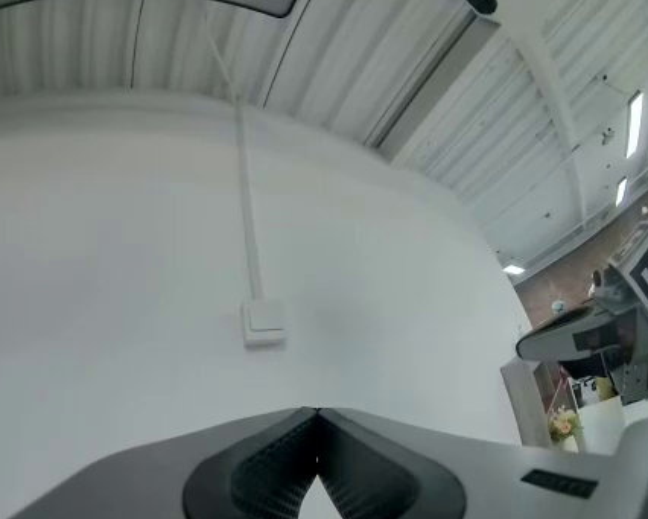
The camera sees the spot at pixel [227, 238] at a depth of 57.0 cm.
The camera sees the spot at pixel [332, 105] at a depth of 134.9 cm.
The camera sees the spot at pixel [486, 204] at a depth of 262.7 cm.
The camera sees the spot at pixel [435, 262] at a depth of 105.7 cm.
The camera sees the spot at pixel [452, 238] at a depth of 138.7 cm.
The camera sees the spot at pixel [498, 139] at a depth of 178.7 cm.
